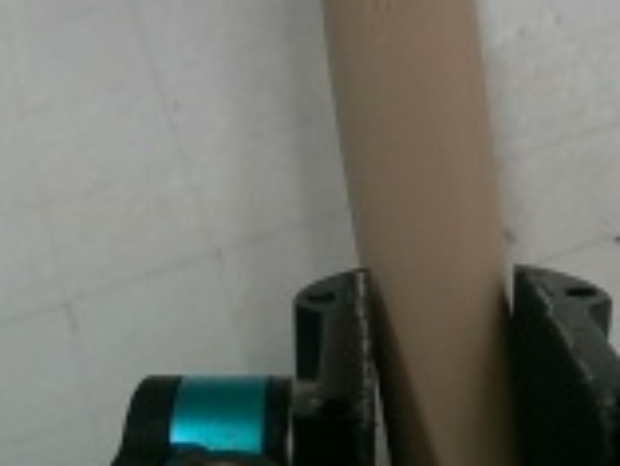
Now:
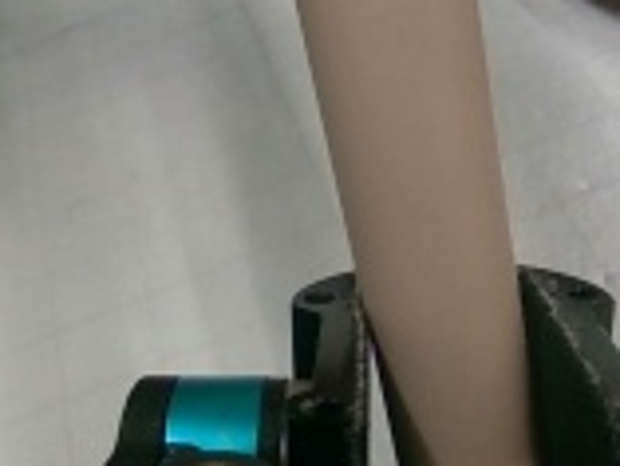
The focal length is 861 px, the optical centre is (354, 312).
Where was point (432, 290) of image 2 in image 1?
moved
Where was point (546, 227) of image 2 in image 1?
out of view
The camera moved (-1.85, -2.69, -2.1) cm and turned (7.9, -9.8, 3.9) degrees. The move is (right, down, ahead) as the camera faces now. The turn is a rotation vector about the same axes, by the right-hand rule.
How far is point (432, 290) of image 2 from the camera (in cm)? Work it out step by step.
Match in image 1: it moved, so can't triangulate
Depth ≈ 8.8 cm
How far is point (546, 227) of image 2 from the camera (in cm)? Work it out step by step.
Match in image 1: out of view, so can't triangulate
Depth ≈ 19.1 cm
